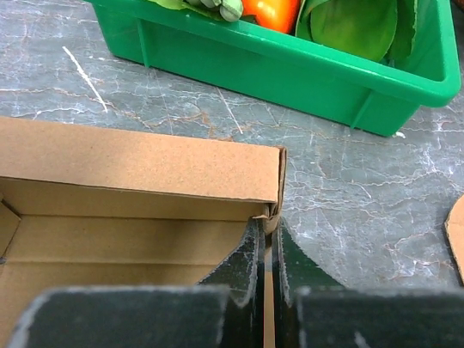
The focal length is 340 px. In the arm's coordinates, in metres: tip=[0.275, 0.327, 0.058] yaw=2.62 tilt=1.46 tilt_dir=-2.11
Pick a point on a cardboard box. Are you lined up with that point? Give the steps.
Cardboard box: at (104, 206)
Where the gripper would land, going straight down: (268, 227)
Gap right in the image ≈ -0.080 m
Gap up in the image ≈ 0.019 m
Image right, in the arm's axes = (cos(yaw), sin(yaw)) = (cos(2.62), sin(2.62)) = (-0.867, 0.498)
Image up, in the arm's axes = (-sin(yaw), cos(yaw)) = (-0.498, -0.867)
Move = gap right × image right + gap up × image up = -0.080 × (-0.867, 0.498) + 0.019 × (-0.498, -0.867) = (0.060, -0.056) m
Target = tip + move = (0.275, 0.327) + (0.060, -0.056) = (0.335, 0.271) m
Distance to move = √(0.060² + (-0.056)²) = 0.082 m
Lined up (within 0.02 m)? 0.082 ≥ 0.02, so no
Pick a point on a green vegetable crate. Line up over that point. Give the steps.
Green vegetable crate: at (243, 57)
Where the gripper would land, going straight down: (268, 227)
Gap right in the image ≈ -0.014 m
Gap up in the image ≈ 0.117 m
Image right, in the arm's axes = (cos(yaw), sin(yaw)) = (cos(2.62), sin(2.62)) = (-0.867, 0.498)
Image up, in the arm's axes = (-sin(yaw), cos(yaw)) = (-0.498, -0.867)
Move = gap right × image right + gap up × image up = -0.014 × (-0.867, 0.498) + 0.117 × (-0.498, -0.867) = (-0.046, -0.108) m
Target = tip + move = (0.275, 0.327) + (-0.046, -0.108) = (0.229, 0.219) m
Distance to move = √((-0.046)² + (-0.108)²) = 0.117 m
Already lined up (within 0.02 m)? 0.117 ≥ 0.02, so no
